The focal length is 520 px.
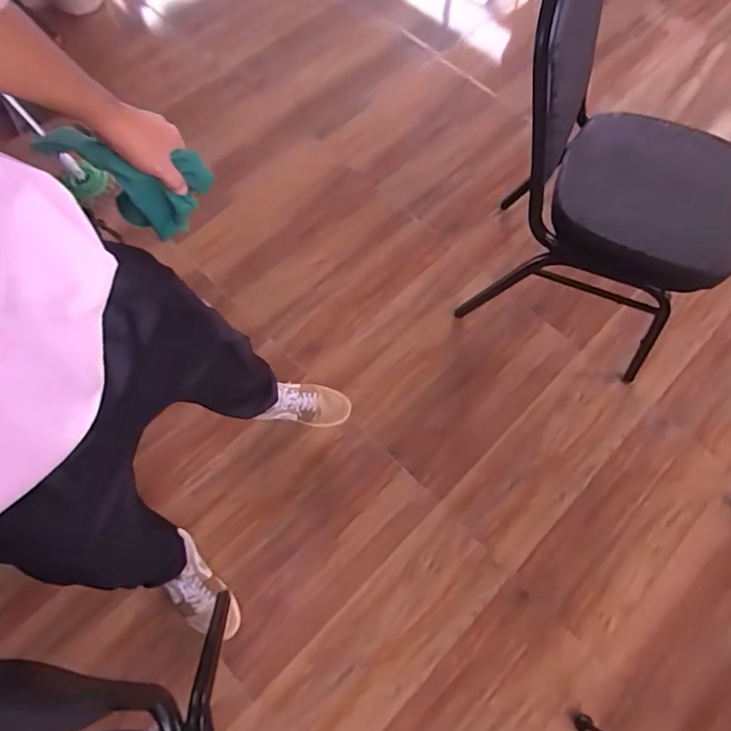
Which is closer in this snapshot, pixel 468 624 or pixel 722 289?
pixel 468 624

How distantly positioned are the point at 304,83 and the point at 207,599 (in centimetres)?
168.1

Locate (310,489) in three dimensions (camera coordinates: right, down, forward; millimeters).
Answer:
(-142, 317, 1333)

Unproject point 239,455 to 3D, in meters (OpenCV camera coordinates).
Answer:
(-0.325, 0.233, 1.344)

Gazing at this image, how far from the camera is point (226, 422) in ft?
4.42

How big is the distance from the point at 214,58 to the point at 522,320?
1.41 m

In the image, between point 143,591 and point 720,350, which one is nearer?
point 143,591

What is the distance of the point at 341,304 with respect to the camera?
5.128 feet

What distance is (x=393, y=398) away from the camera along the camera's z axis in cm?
141.4

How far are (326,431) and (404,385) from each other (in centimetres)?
25.0

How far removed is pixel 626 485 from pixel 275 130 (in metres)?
1.54

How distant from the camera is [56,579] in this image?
70.5 centimetres

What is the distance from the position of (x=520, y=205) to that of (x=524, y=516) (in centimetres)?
93.5

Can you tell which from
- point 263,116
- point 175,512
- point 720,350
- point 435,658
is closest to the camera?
point 435,658

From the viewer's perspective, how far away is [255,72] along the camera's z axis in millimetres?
1848

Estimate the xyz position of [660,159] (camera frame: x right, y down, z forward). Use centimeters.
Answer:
(67.1, -46.9, 118.8)

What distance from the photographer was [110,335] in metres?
0.56

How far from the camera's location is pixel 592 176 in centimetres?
125.0

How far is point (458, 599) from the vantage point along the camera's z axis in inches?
47.83

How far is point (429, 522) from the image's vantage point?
4.209 ft

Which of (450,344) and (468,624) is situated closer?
(468,624)

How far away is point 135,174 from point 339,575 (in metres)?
0.99

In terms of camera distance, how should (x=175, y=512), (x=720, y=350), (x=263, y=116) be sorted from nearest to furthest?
(x=175, y=512) → (x=720, y=350) → (x=263, y=116)
